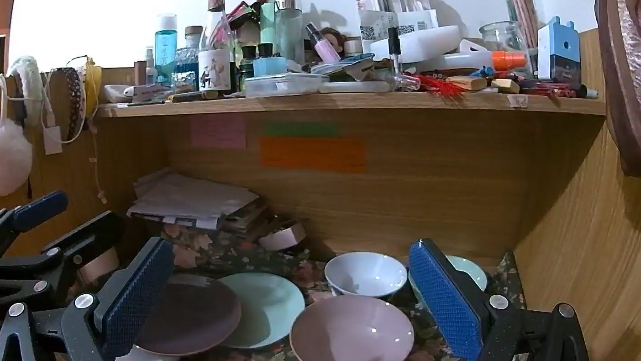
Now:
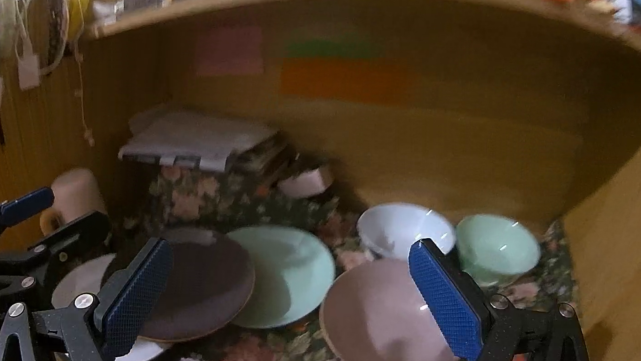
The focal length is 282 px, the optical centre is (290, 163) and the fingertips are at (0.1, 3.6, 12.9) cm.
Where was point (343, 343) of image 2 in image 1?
[309, 356]
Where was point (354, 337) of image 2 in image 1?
[319, 353]
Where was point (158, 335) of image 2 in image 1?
[162, 350]
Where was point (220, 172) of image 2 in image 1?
[212, 230]
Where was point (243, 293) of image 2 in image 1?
[231, 321]
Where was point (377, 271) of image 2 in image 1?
[340, 303]
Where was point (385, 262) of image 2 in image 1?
[344, 296]
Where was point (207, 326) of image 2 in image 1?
[202, 345]
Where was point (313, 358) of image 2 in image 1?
out of view
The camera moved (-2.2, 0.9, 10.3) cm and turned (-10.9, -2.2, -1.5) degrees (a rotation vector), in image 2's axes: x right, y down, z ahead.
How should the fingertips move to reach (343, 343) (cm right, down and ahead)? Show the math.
Match in image 1: (309, 356)
Lens distortion: too large to triangulate
Estimated depth ≈ 22.2 cm
Right of the camera ≈ 4.9 cm
Down from the camera ≈ 16.8 cm
From the fingertips = (right, down, depth) - fingertips = (4.9, 16.8, 22.2) - (0.1, 3.6, 12.9) = (4.8, 13.2, 9.3) cm
Is that point where the fingertips would close? no
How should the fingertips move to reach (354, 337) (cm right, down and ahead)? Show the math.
Match in image 1: (319, 353)
Lens distortion: too large to triangulate
Estimated depth ≈ 24.5 cm
Right of the camera ≈ 6.5 cm
Down from the camera ≈ 17.9 cm
From the fingertips = (right, down, depth) - fingertips = (6.5, 17.9, 24.5) - (0.1, 3.6, 12.9) = (6.4, 14.3, 11.6) cm
Is that point where the fingertips would close? no
